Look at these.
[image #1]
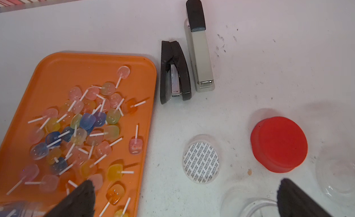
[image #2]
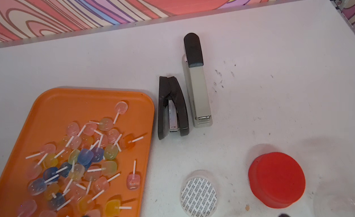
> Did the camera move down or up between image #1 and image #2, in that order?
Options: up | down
up
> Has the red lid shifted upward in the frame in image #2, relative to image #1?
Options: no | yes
no
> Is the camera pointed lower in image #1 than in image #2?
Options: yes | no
yes
